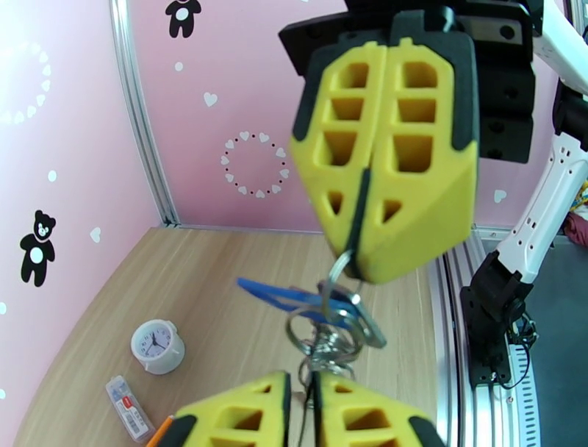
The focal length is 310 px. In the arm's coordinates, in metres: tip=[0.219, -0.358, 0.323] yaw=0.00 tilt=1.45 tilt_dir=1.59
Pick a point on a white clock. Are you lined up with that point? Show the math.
White clock: at (158, 348)
Spot straight below the gripper: below the picture
Error right in the picture ≈ -0.267 m
Error up in the picture ≈ 0.200 m
Picture right, in the arm's axes = (cos(yaw), sin(yaw)) = (cos(0.00), sin(0.00)) = (1.000, 0.000)
Picture up, in the arm's axes = (-sin(yaw), cos(yaw)) = (0.000, 1.000)
Move = error right × picture right + error up × picture up = -0.267 × (1.000, 0.000) + 0.200 × (0.000, 1.000) = (-0.267, 0.200) m
Target = tip + move = (0.219, -0.358) + (-0.267, 0.200) = (-0.048, -0.158) m
Distance to move = √((-0.267)² + 0.200²) = 0.334 m
Lined up (within 0.02 m)? 0.334 ≥ 0.02, so no
